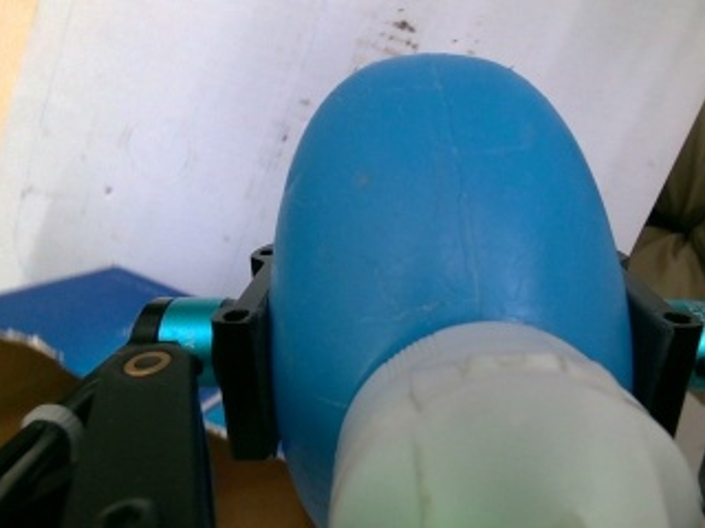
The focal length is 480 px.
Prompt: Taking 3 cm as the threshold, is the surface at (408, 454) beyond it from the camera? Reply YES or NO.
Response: YES

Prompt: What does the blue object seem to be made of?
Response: It seems to be made of plastic.

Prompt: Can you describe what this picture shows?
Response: A smooth blue rounded object with a whitish cap-like part sits between the black jaws of a gripper, with a white surface behind it.

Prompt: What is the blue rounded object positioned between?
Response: Two black gripper jaws

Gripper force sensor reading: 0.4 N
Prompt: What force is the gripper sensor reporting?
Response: 0.4 N

